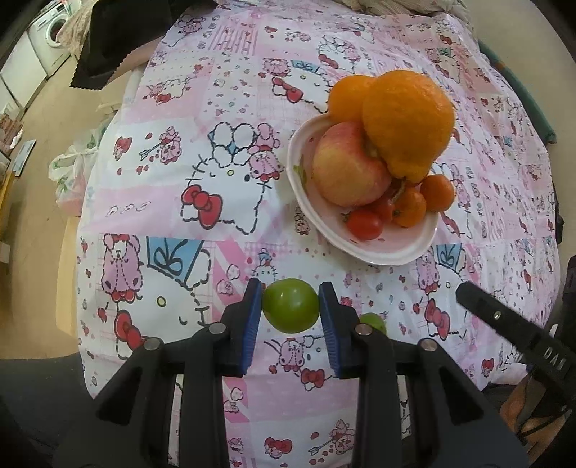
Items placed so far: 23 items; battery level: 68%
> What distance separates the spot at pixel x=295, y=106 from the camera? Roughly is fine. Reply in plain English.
It's 26 centimetres away.
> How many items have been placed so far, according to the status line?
23 items
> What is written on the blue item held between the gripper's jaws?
The held item is green, with no visible writing.
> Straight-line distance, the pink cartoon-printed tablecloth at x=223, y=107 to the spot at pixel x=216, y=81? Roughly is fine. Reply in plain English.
Approximately 6 centimetres.
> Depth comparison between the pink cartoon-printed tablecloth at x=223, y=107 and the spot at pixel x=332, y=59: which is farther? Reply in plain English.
It's the spot at pixel x=332, y=59.
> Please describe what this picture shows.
A black gripper holds a round green item above a table covered with a cartoon-printed cloth, on which a pale bowl of fruit-like items and another small green item rest.
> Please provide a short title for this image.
Gripper at Work over a Patterned Tablecloth
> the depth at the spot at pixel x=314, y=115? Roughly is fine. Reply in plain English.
26 centimetres, roughly.
